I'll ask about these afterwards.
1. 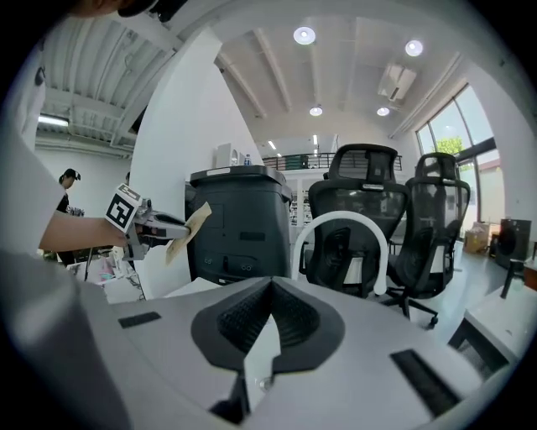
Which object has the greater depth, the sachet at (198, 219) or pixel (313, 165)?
pixel (313, 165)
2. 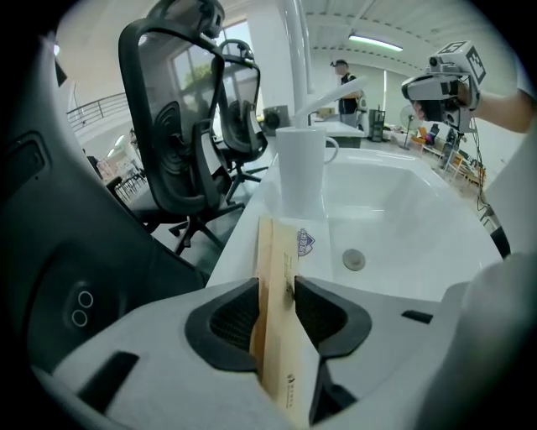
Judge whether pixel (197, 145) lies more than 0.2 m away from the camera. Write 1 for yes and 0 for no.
1
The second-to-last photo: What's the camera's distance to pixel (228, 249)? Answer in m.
0.60
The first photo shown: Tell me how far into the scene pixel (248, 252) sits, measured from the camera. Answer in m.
0.58
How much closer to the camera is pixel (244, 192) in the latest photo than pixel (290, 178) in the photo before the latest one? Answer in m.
4.45
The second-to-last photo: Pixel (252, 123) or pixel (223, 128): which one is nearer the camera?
pixel (223, 128)
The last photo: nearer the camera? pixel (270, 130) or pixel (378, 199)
pixel (378, 199)
